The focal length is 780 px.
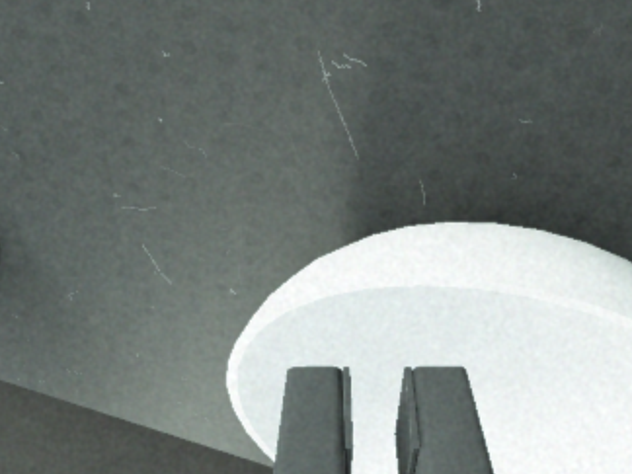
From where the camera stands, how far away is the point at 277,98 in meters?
0.217

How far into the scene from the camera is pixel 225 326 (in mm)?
311

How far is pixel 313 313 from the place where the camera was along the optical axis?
0.836 feet

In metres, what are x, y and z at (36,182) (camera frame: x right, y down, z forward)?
(-0.099, -0.019, 0.275)

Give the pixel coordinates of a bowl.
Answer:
(541,383)

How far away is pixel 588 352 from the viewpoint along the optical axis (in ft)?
0.830

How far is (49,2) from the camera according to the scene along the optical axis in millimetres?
215

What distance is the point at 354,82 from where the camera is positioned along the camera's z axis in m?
0.206

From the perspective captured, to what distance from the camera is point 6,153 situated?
0.879 ft

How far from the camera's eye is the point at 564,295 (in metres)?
0.168
